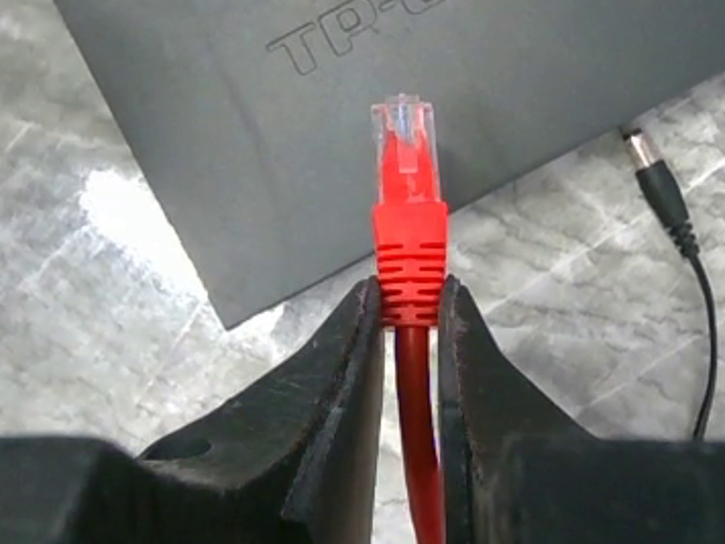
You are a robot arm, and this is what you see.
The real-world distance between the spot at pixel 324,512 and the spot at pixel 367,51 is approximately 12.9 cm.
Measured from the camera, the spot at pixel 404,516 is 21.9 cm away.
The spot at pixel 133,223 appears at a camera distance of 22.1 cm.
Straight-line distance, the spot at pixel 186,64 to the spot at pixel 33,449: 16.4 cm.
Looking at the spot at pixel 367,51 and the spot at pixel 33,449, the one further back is the spot at pixel 367,51.
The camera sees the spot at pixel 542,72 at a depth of 17.8 cm.
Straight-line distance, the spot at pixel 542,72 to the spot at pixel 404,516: 12.1 cm.
